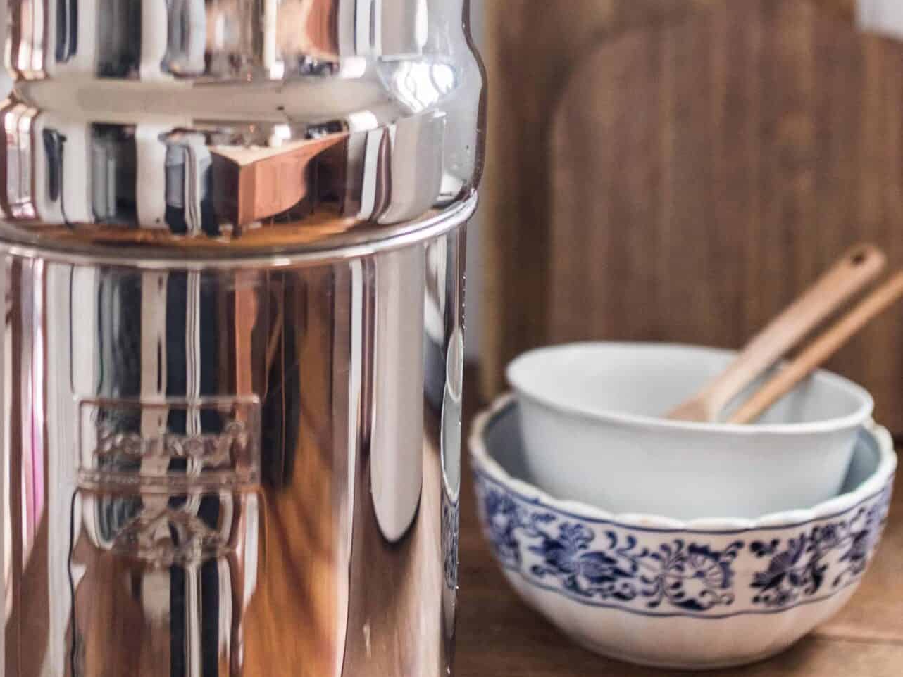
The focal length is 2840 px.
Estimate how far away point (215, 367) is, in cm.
114.2
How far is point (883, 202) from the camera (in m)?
1.822
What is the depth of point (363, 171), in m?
1.147
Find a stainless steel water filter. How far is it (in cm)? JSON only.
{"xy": [193, 219], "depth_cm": 112.7}
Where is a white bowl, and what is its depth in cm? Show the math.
Pixel: (676, 457)
Edges: (521, 410), (849, 457)
Size in pixels = sqrt((849 - 521)^2 + (457 - 410)^2) = 331 px
Physical size: about 17.8 cm
Distance from the camera = focal length * physical size / size in pixels = 2840 * 17.8 / 331 = 152.7 cm
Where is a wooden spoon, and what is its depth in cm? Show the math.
Pixel: (788, 336)
Edges: (668, 419), (882, 253)
Size in pixels = sqrt((882 - 668)^2 + (419 - 253)^2) = 271 px
Physical size: about 15.8 cm
Distance from the camera = focal length * physical size / size in pixels = 2840 * 15.8 / 271 = 165.6 cm
